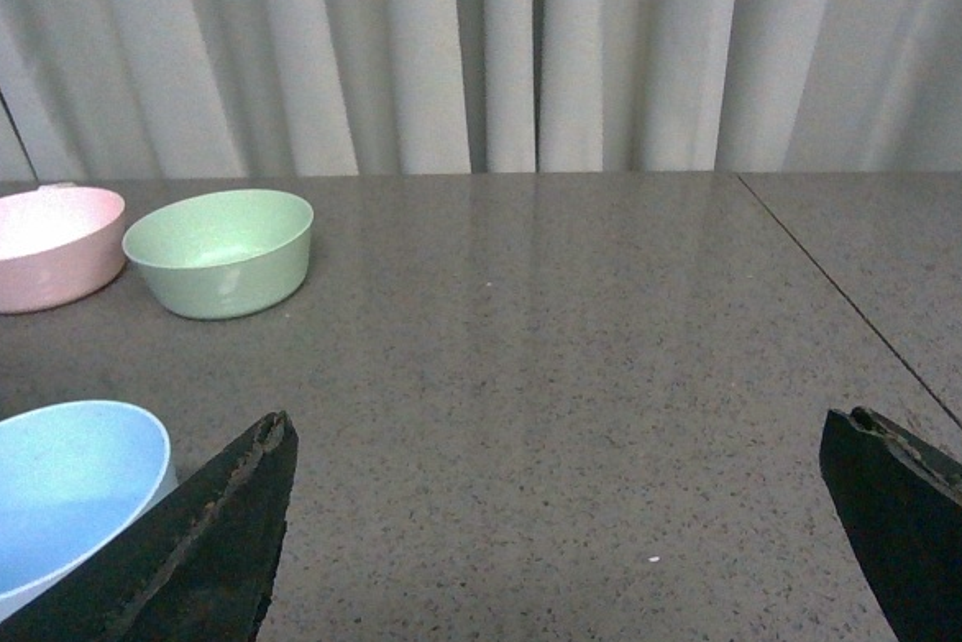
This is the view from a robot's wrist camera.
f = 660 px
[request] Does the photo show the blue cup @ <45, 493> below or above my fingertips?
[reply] below
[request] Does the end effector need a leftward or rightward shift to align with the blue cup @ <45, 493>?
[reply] left
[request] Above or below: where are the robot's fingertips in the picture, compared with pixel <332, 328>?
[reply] below
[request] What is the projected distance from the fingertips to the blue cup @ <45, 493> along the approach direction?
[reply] 80 mm
